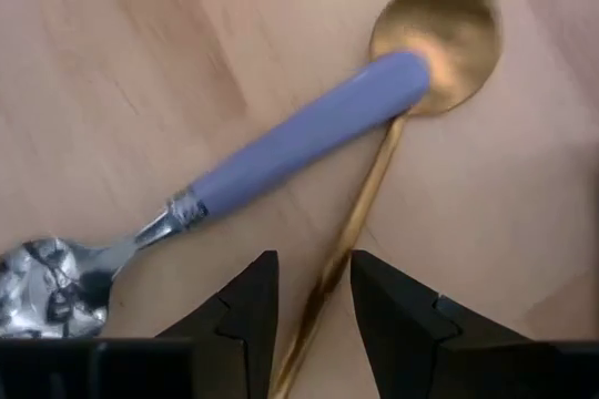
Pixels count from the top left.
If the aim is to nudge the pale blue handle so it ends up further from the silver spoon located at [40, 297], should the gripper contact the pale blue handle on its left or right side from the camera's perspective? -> left
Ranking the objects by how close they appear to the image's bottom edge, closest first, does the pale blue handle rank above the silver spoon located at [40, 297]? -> no
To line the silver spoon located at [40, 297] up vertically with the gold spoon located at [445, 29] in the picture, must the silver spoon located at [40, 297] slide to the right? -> yes
